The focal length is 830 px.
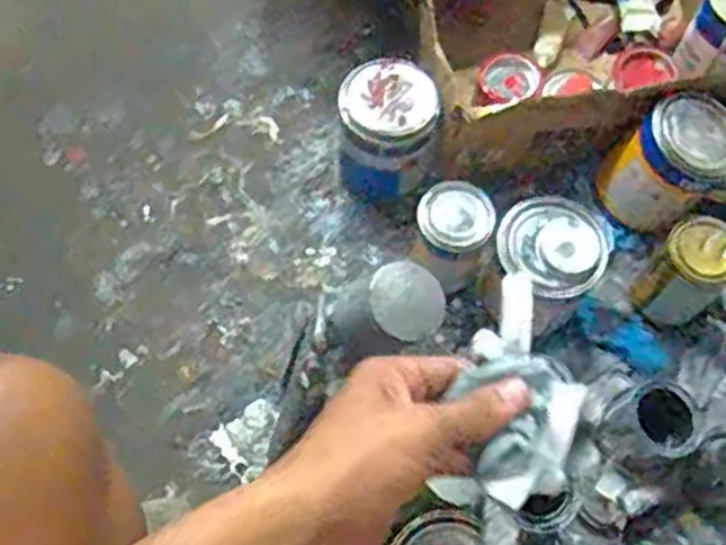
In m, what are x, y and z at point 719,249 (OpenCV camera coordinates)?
(0.342, -0.022, 0.799)

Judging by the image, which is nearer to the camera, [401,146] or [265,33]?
[401,146]

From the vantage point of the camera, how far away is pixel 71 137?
982 mm

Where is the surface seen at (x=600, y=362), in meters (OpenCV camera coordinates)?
(0.252, 0.095, 0.885)

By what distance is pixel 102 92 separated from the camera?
1.031m

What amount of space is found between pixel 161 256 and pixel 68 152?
7.12 inches

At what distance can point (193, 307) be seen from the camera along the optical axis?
0.892 metres

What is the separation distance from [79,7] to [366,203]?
476 millimetres

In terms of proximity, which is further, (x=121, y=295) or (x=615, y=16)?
(x=615, y=16)

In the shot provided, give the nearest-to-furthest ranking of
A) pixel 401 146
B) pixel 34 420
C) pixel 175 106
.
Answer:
1. pixel 34 420
2. pixel 401 146
3. pixel 175 106

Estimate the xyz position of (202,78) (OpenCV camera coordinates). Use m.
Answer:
(-0.197, -0.237, 1.014)

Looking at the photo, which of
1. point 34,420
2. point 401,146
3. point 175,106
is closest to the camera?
point 34,420

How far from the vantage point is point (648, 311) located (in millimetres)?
894

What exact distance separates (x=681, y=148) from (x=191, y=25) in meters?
0.630

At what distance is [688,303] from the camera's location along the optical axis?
88.5 centimetres

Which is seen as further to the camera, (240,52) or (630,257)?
(240,52)

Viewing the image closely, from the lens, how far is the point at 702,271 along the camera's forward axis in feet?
2.611

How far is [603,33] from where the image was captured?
103.5cm

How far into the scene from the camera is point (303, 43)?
101.4cm

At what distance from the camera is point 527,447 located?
40.0 centimetres

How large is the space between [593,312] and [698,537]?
9.69 inches

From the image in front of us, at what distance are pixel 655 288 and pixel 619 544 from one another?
0.889 ft

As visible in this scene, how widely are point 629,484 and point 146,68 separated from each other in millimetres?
750
